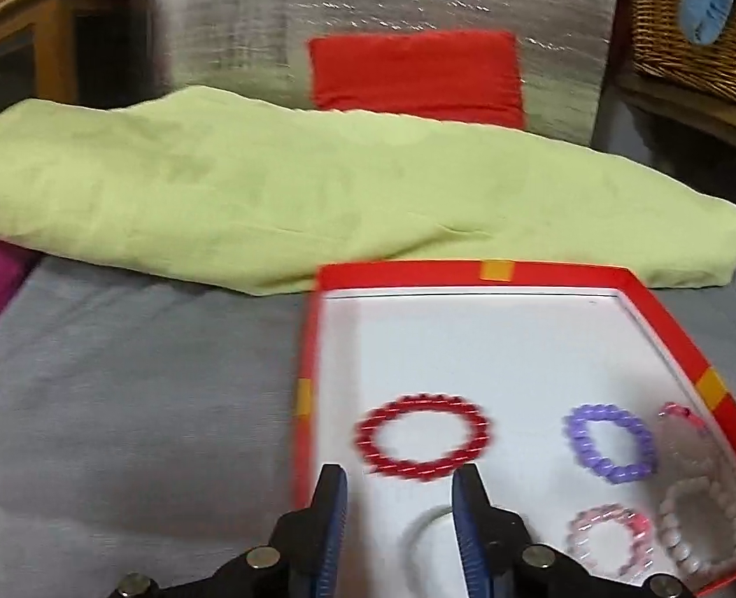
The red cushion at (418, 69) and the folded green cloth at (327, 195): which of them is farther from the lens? the red cushion
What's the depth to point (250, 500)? about 0.190 meters
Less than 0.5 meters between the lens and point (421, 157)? yes
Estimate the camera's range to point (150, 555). about 0.159 meters
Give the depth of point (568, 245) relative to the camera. about 0.352 meters
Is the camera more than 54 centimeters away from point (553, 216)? no
